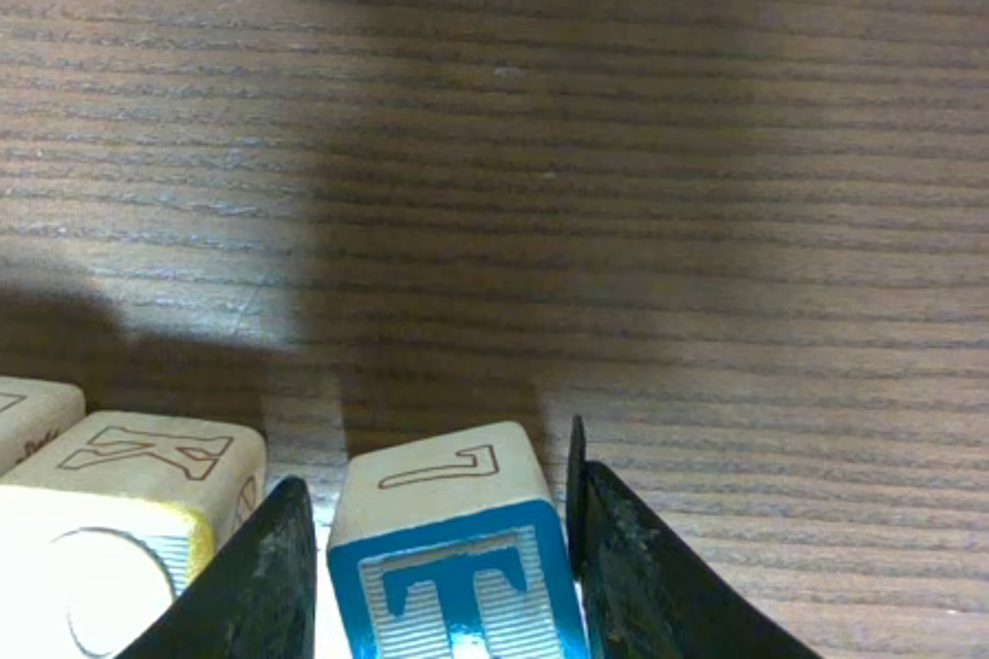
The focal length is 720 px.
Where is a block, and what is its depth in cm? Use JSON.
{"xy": [448, 556], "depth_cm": 8.5}
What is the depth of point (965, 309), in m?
0.115
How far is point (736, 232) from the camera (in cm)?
11.3
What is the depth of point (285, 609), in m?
0.076
